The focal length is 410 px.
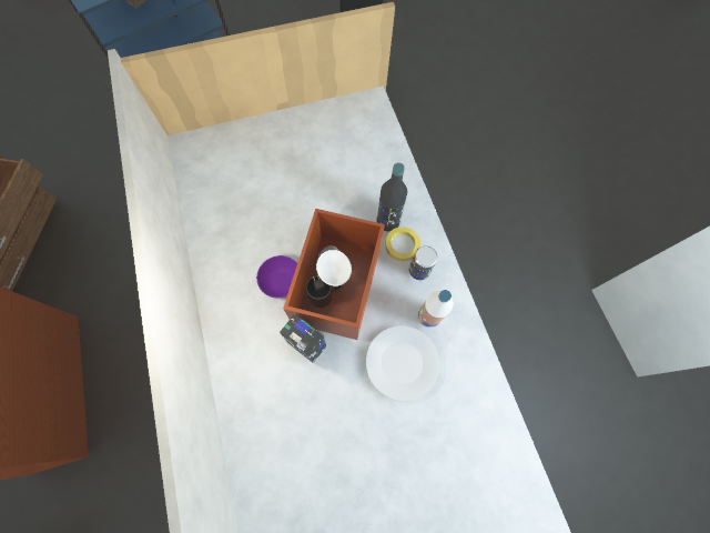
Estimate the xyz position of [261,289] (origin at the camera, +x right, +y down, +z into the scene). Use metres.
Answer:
(-0.273, 0.066, 1.205)

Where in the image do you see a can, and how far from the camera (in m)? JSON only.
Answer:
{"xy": [423, 262], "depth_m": 1.162}

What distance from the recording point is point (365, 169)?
4.626 feet

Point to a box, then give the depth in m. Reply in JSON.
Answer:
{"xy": [303, 338], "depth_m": 1.043}

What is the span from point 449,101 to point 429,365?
69.51 inches

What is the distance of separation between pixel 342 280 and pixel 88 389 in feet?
4.583

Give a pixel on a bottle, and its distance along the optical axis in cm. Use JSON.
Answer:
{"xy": [435, 309], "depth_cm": 106.5}

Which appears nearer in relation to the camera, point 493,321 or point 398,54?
point 493,321

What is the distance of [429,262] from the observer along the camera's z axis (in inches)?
45.74

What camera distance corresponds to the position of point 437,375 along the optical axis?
1155 millimetres

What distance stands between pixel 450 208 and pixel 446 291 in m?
1.204

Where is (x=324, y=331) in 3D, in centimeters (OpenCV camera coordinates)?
(-8.9, 18.9, 120.6)

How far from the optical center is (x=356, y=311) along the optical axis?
1.231 m

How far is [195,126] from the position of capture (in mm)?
1445

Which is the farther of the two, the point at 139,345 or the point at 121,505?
the point at 139,345

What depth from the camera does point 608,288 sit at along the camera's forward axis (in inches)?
73.88

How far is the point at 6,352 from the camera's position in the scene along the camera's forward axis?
1.425 metres

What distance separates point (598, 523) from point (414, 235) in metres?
1.416

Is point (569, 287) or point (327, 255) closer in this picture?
point (327, 255)

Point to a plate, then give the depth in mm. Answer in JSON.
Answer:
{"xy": [403, 363], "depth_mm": 1179}

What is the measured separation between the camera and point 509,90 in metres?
2.424
